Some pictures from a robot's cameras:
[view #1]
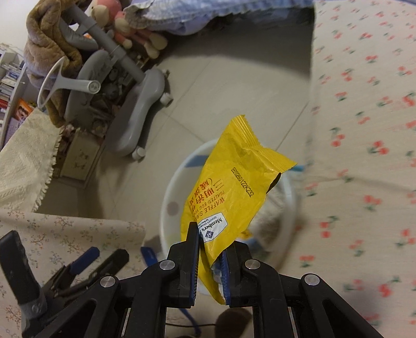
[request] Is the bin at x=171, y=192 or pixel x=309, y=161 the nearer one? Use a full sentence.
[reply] Of the bin at x=171, y=192 and pixel x=309, y=161, the camera is closer to pixel x=309, y=161.
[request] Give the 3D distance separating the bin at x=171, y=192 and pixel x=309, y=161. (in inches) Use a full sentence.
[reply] A straight line from the bin at x=171, y=192 to pixel x=309, y=161 would be 7.5 in long.
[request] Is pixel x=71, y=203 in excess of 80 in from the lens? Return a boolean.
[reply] False
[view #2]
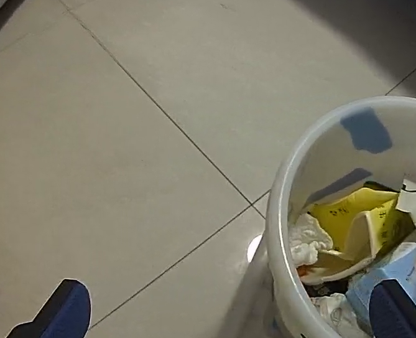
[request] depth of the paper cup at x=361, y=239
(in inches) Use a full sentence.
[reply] The photo places the paper cup at x=361, y=239 at a depth of 10.1 in.
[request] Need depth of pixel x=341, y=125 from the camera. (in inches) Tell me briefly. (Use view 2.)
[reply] The photo places pixel x=341, y=125 at a depth of 9.2 in.
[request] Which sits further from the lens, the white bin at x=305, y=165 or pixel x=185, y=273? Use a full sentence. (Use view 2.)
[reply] Between pixel x=185, y=273 and the white bin at x=305, y=165, the one lying at greater depth is pixel x=185, y=273.
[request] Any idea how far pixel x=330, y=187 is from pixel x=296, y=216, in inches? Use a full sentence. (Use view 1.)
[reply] In the real scene, pixel x=330, y=187 and pixel x=296, y=216 are separated by 1.4 in, point to point.
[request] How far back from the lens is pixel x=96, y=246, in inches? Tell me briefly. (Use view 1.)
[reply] Pixel x=96, y=246 lies at roughly 19.2 in from the camera.
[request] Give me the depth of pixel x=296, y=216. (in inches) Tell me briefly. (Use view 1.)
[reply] The depth of pixel x=296, y=216 is 5.9 in.
